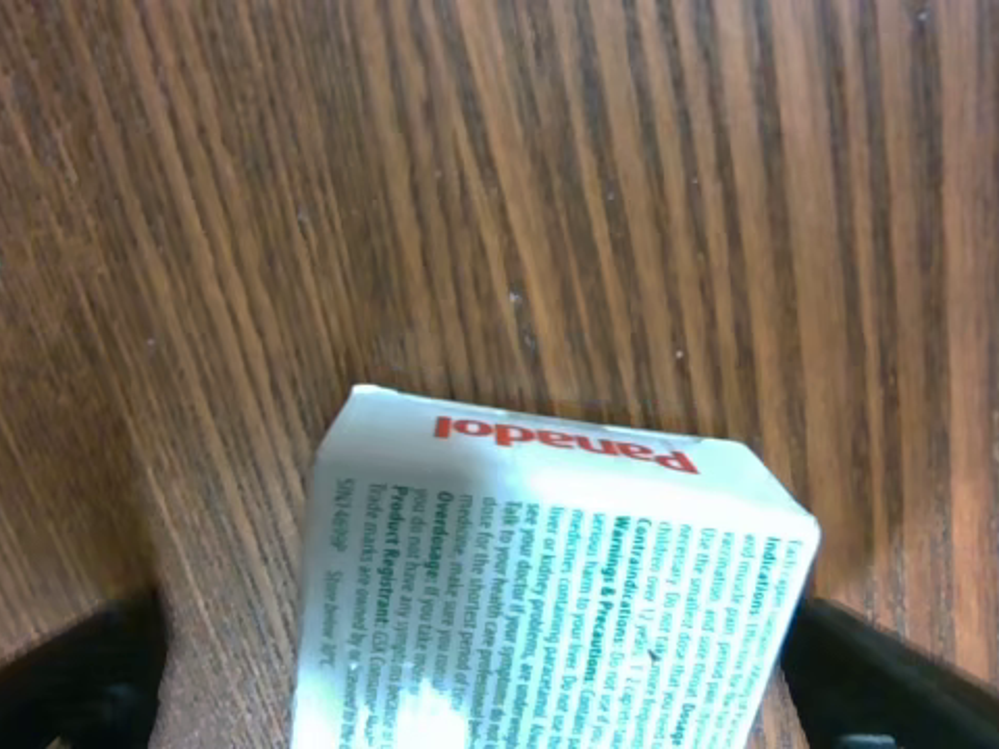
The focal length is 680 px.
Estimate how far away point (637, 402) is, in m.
0.088
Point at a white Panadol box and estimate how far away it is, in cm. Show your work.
Position in the image: (554, 562)
Opposite edges: (304, 565), (796, 598)
Apparent span = sqrt((796 - 304)**2 + (598 - 565)**2) = 493 px
Actual span ~ 5.8 cm
Depth = focal length * actual span / apparent span = 680 * 5.8 / 493 = 8.0 cm
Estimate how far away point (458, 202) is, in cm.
8.0
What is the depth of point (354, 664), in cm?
8.1
